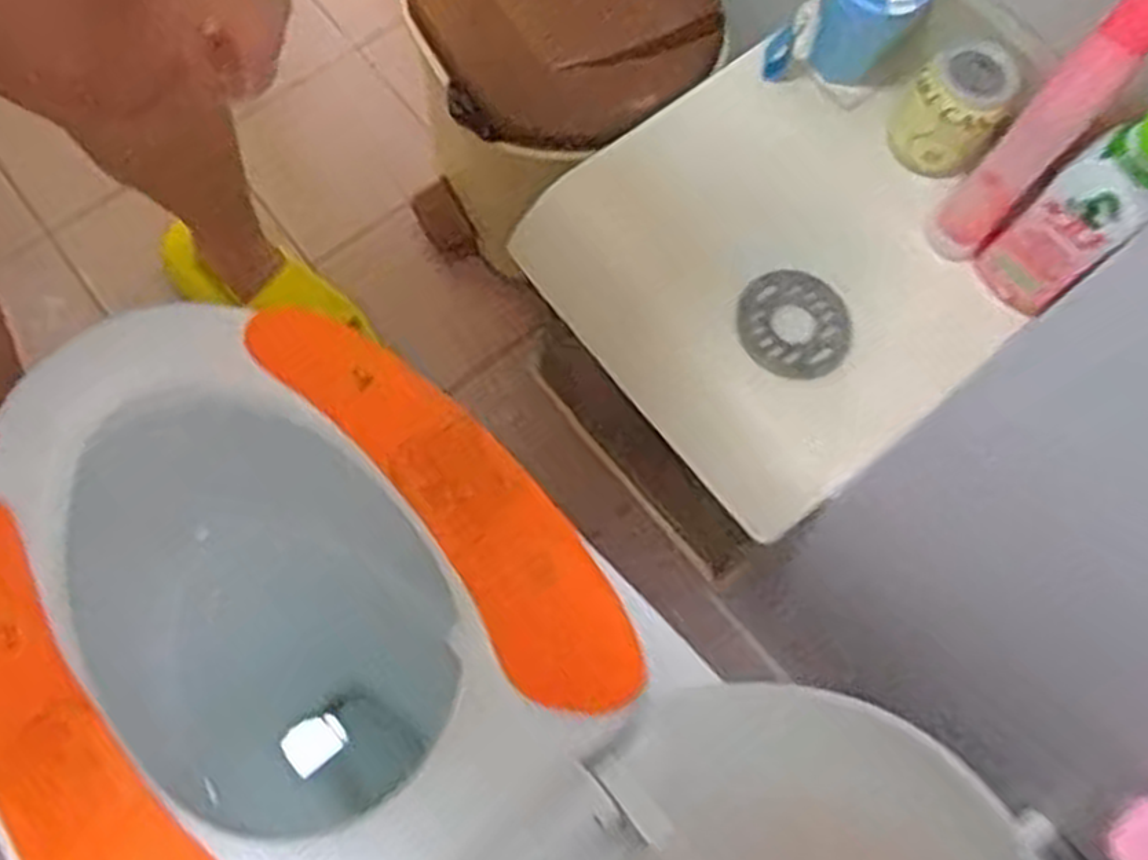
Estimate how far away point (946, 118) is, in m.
0.785
